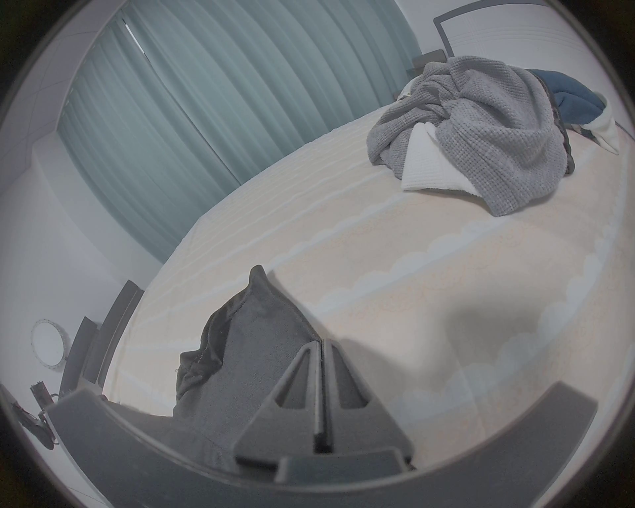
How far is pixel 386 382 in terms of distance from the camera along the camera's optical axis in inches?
2.73

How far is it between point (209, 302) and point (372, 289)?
21.3 centimetres

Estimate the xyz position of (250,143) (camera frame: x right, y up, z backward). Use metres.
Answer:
(-0.471, 0.787, -1.041)

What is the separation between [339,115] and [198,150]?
1.077 metres

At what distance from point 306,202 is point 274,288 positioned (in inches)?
6.15

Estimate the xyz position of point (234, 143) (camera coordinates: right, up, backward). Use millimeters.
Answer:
(-592, 795, -1029)

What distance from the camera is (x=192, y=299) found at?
0.243 meters

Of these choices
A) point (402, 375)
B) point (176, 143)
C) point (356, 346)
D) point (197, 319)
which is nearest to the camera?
point (402, 375)

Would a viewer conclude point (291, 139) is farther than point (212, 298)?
Yes

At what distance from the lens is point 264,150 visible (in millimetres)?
1086

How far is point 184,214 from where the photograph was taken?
135.5 cm

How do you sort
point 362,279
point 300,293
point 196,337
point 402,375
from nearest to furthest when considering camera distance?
point 402,375 < point 362,279 < point 300,293 < point 196,337

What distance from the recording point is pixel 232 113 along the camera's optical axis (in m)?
0.896

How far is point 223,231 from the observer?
0.412 metres

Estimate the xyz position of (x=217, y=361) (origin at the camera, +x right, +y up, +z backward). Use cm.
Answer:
(-8.3, -9.0, -11.5)

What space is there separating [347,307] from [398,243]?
61 mm

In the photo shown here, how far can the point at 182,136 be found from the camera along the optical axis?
92.9 cm

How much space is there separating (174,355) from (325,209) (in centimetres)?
28.3

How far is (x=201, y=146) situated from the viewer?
3.303 feet

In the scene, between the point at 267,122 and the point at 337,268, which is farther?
the point at 267,122

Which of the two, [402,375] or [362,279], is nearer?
[402,375]

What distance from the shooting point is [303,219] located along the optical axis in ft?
0.730

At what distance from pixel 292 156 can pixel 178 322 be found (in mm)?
782
